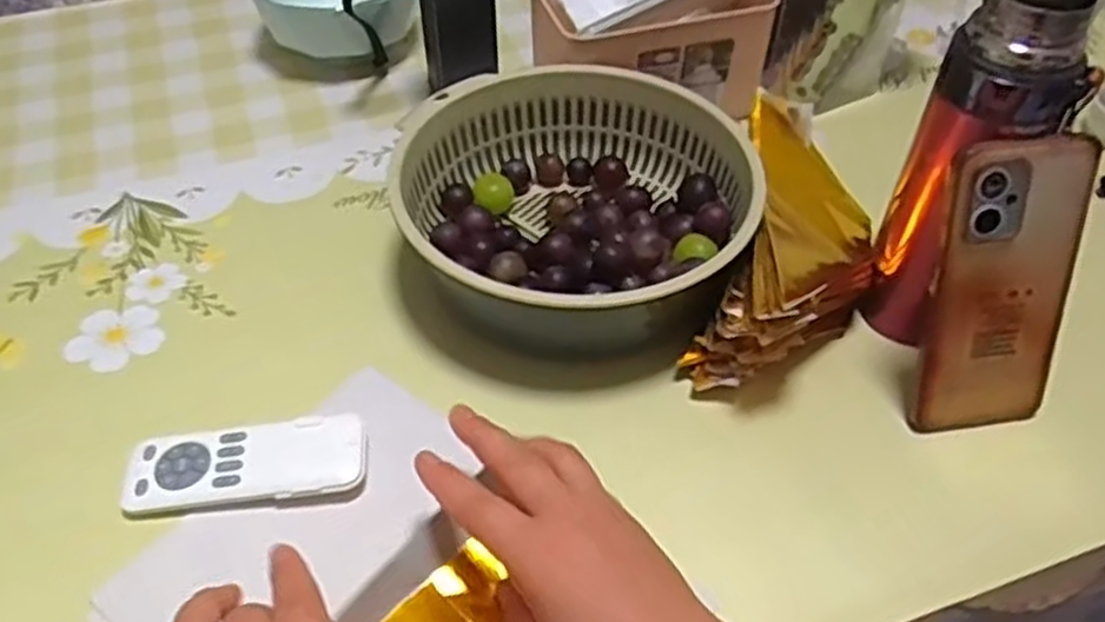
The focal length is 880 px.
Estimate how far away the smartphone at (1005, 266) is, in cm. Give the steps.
Edge pixels: (1029, 140), (973, 428)
Real span across the view: about 15.3 cm
Span in pixels = sqrt((1029 - 973)^2 + (428 - 140)^2) = 293 px
Depth = focal length * real span / span in pixels = 880 * 15.3 / 293 = 46.0 cm
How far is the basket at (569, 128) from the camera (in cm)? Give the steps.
Edge pixels: (389, 204), (764, 204)
Real span across the view: about 24.3 cm
Span in pixels = 764 - 389 = 375 px
Depth = focal length * real span / span in pixels = 880 * 24.3 / 375 = 57.0 cm
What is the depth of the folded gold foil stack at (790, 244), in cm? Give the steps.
Edge pixels: (781, 98), (695, 393)
Real span across the view: about 18.6 cm
Span in pixels = sqrt((781 - 695)^2 + (393 - 98)^2) = 307 px
Depth = focal length * real span / span in pixels = 880 * 18.6 / 307 = 53.3 cm
